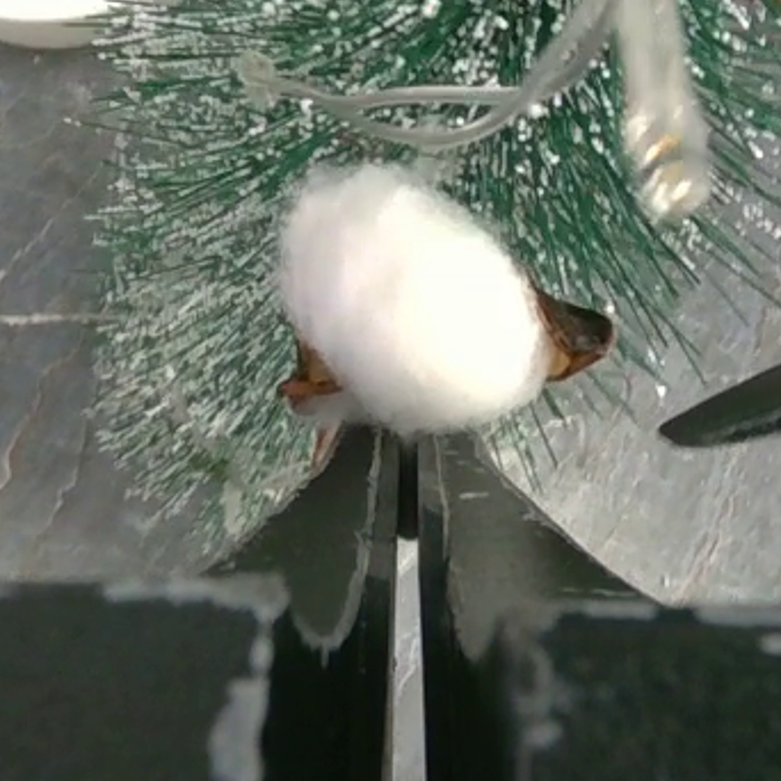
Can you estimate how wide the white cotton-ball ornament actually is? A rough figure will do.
about 3 cm

